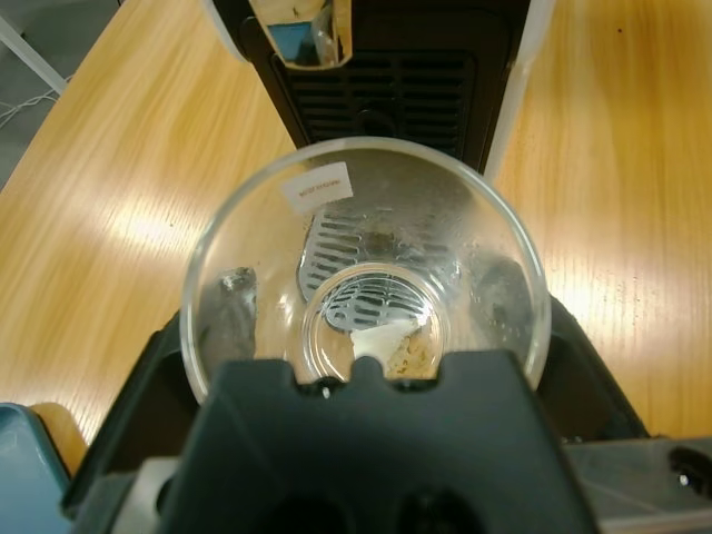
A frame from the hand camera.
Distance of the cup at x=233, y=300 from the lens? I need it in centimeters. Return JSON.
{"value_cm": 10.2}

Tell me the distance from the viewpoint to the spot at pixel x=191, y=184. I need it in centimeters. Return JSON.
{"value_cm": 25.3}

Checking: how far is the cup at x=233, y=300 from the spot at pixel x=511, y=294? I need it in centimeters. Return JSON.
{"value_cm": 8.3}

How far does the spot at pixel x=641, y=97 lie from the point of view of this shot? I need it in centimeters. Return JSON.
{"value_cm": 21.2}

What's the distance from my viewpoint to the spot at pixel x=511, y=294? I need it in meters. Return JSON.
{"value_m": 0.095}

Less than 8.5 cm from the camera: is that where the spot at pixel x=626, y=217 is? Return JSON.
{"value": false}

